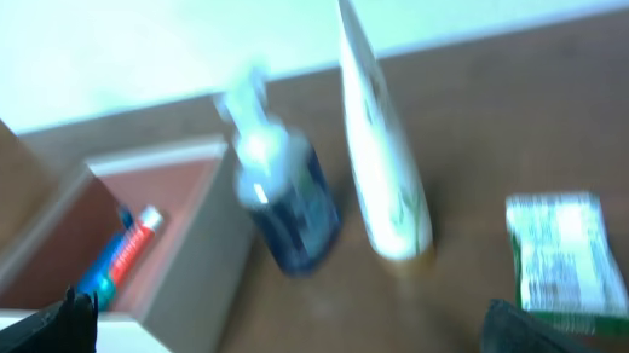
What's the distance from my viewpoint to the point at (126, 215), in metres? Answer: 0.462
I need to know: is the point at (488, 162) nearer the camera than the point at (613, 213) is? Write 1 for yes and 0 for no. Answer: 0
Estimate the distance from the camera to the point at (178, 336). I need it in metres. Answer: 0.270
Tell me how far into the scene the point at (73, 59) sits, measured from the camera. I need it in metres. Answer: 0.739
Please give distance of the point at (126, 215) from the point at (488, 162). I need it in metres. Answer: 0.405
